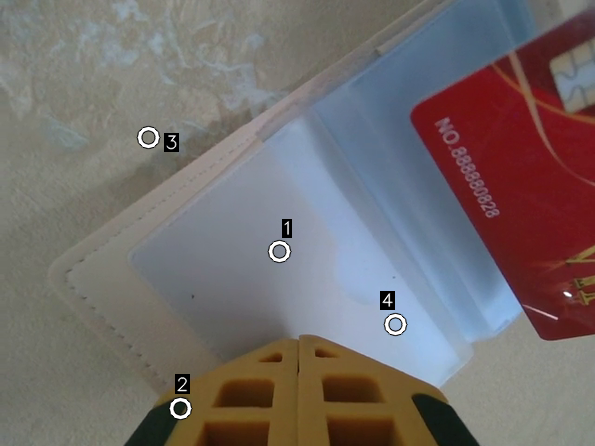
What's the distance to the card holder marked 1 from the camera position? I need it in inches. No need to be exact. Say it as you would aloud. Four inches
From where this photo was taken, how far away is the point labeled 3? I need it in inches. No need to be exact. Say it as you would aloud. Four inches
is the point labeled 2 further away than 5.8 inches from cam No
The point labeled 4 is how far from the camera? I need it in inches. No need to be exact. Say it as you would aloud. Five inches
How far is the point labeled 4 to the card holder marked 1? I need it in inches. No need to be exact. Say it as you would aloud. Two inches
